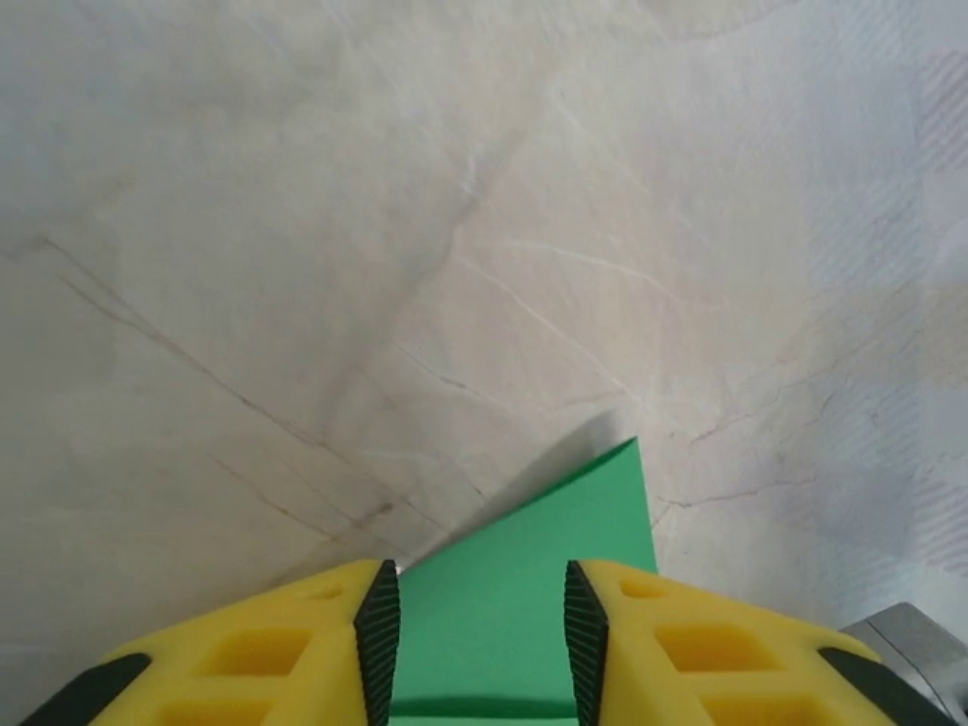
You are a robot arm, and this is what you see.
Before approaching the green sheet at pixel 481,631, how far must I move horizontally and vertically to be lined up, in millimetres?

0 millimetres to the right / 21 millimetres down

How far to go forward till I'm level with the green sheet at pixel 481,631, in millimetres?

9 millimetres

